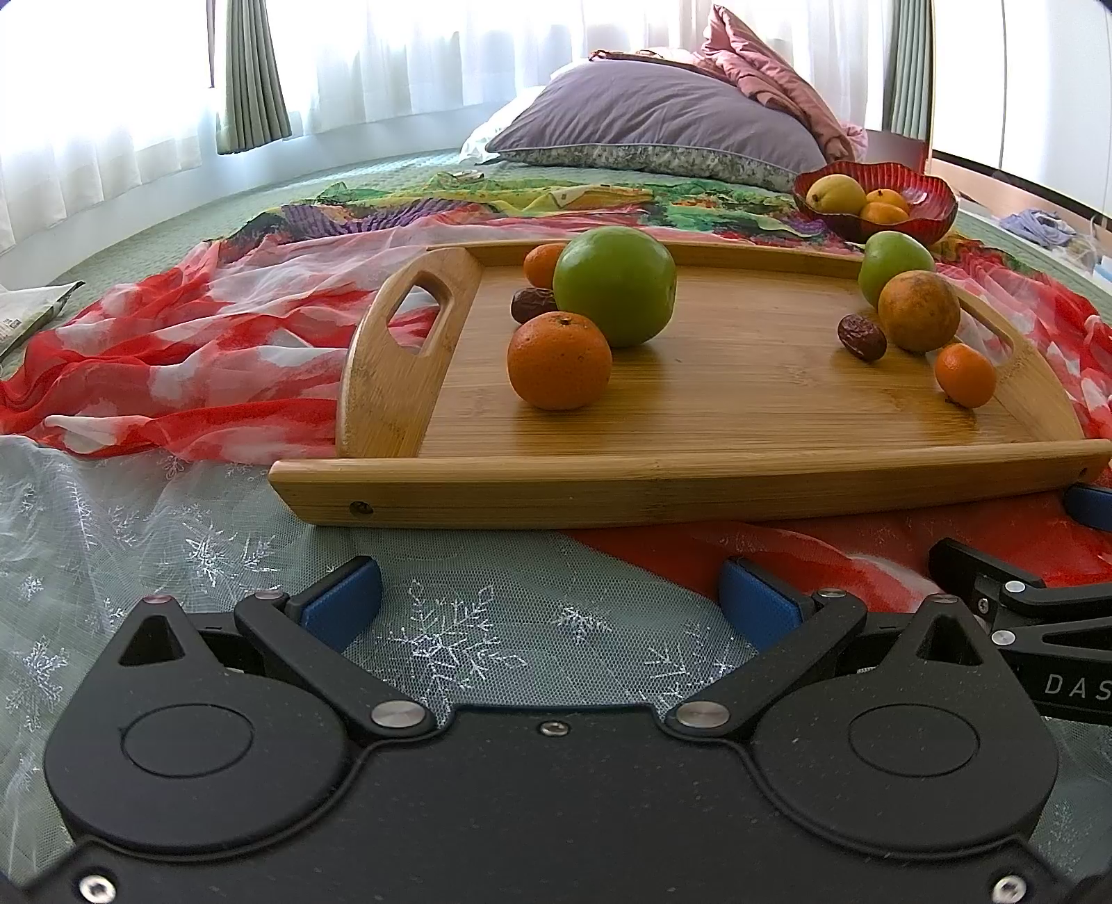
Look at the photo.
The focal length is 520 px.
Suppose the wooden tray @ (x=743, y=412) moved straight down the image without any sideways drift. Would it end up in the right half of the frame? Yes
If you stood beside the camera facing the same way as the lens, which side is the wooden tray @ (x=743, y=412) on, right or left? Right
